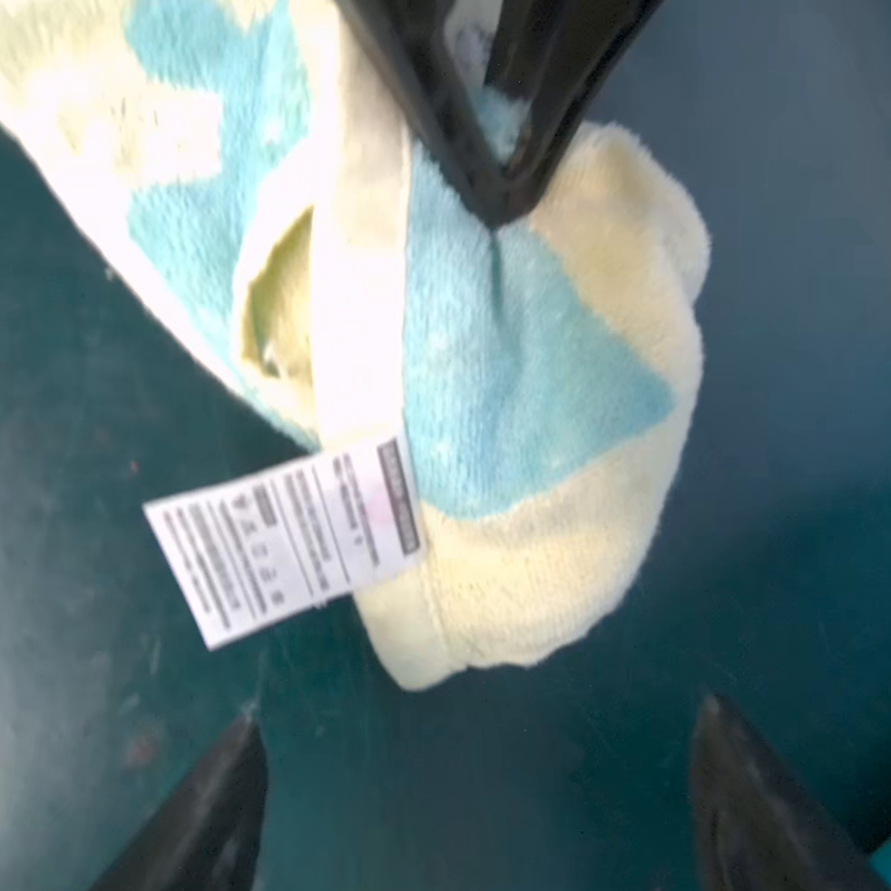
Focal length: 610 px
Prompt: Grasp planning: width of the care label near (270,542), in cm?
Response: 2.8

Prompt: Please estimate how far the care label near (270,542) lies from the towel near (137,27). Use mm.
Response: 101

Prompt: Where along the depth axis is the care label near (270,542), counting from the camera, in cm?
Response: 12.4

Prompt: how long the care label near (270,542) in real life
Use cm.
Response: 5.2

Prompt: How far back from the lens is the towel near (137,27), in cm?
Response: 12.4

